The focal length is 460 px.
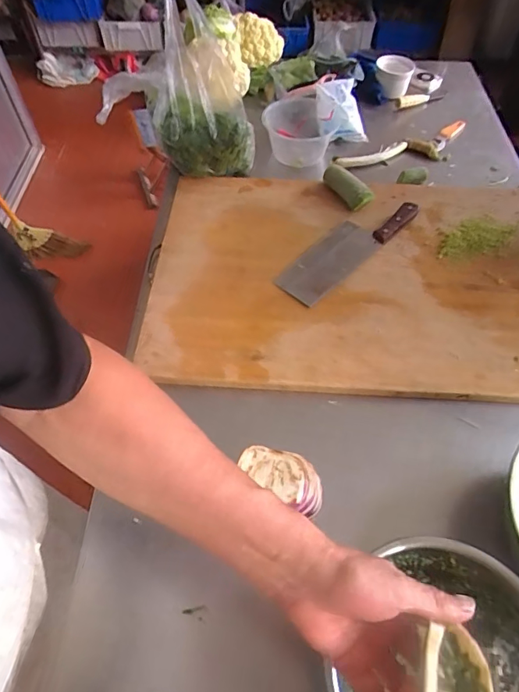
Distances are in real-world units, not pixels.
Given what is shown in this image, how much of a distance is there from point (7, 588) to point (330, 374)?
0.504 meters

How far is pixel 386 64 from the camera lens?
118.2cm

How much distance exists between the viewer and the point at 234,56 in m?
1.120

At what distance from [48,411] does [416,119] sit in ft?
4.096

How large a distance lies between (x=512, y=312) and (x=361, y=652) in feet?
2.037

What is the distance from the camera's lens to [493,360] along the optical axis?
72.1 centimetres

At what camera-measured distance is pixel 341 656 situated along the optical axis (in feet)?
1.189

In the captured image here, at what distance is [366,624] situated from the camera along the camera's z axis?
370 mm

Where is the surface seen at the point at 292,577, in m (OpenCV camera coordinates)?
(0.025, 0.176, 0.350)

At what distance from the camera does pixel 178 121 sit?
985 millimetres

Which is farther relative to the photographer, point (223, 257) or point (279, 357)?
point (223, 257)

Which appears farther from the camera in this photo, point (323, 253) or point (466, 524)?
point (323, 253)

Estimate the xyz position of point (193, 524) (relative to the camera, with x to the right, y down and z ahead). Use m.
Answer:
(-0.052, 0.140, 0.359)

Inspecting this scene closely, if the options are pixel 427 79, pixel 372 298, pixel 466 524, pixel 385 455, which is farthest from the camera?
pixel 427 79

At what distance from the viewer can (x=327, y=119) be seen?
1063mm

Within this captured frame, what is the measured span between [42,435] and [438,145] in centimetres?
108.3

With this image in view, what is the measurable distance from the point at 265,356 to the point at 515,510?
0.387 m

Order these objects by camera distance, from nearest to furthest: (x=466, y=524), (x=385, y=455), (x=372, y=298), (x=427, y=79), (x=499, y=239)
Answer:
(x=466, y=524)
(x=385, y=455)
(x=372, y=298)
(x=499, y=239)
(x=427, y=79)

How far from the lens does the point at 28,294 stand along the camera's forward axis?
0.289 m

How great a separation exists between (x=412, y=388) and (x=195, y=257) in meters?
0.444

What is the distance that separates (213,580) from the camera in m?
0.744

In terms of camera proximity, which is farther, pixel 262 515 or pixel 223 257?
pixel 223 257

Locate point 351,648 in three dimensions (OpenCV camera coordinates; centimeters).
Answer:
(7.3, 24.0, 36.5)
